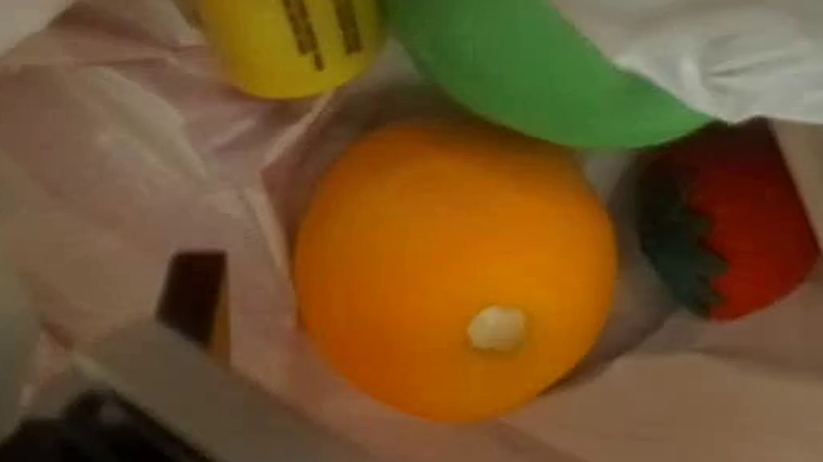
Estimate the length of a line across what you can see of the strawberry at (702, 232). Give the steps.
Actual size ≈ 4.1 cm
Opposite edges: (645, 257), (797, 192)
Size in the image = sqrt((797 - 645)^2 + (257 - 192)^2) = 165 px
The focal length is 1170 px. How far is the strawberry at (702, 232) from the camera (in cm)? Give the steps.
Depth = focal length * actual size / size in the image = 1170 * 4.1 / 165 = 29.1 cm
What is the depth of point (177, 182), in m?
0.28
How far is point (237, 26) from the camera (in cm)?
23.0
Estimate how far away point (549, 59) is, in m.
0.22
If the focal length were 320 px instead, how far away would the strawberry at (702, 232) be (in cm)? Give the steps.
Depth = focal length * actual size / size in the image = 320 * 4.1 / 165 = 8.0 cm
